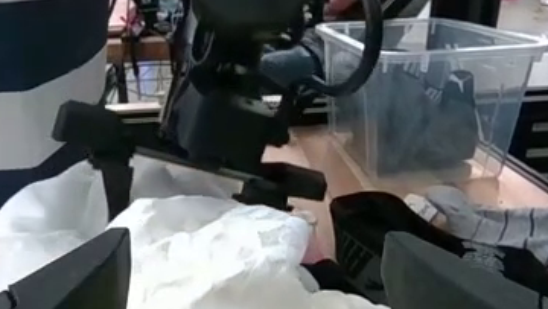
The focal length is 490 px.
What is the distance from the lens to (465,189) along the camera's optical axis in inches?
23.23

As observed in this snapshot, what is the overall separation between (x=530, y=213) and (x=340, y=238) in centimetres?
18.5

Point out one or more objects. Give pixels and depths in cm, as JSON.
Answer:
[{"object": "white cloth", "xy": [230, 296], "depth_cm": 21.6}]

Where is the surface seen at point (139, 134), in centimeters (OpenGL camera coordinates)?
(-9.3, 1.4, -33.3)

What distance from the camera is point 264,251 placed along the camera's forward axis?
0.235 meters

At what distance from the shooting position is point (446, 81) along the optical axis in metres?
0.552

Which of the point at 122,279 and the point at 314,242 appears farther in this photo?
the point at 314,242

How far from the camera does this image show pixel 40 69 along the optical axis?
39.3 centimetres

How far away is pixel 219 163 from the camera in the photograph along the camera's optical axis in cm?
31.4

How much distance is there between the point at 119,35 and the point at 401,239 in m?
2.298

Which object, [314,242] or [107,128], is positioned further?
[314,242]

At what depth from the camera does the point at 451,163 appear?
619 mm

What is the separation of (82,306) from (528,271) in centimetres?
37.3

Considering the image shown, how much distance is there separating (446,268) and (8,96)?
1.232 ft

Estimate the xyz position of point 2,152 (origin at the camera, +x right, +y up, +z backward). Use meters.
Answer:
(-0.228, 0.002, -0.390)

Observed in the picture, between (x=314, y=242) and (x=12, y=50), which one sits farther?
(x=314, y=242)

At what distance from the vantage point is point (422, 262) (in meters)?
0.093

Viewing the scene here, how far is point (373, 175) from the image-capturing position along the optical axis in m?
0.620
